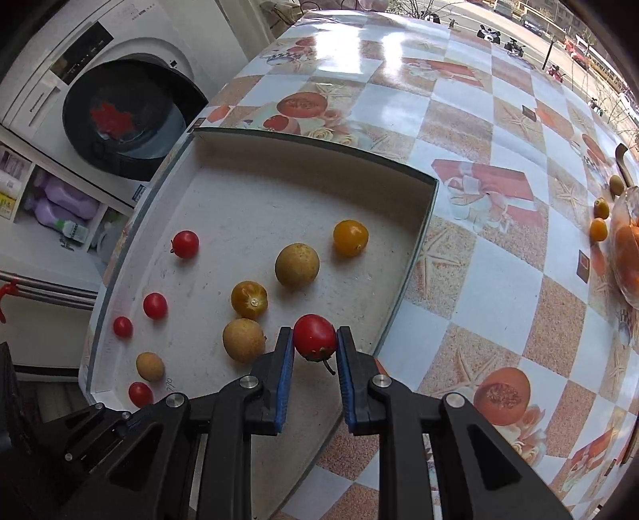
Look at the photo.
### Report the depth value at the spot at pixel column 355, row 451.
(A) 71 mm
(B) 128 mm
(B) 128 mm

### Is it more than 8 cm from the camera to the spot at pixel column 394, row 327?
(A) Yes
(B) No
(A) Yes

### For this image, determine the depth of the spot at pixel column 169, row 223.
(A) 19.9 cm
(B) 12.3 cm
(A) 19.9 cm

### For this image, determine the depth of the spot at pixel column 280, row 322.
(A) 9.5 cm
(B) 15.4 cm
(B) 15.4 cm

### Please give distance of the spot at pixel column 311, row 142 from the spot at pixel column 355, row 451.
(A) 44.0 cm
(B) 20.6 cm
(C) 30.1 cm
(B) 20.6 cm

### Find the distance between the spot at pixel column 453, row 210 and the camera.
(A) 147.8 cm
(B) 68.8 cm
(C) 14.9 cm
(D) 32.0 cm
(C) 14.9 cm

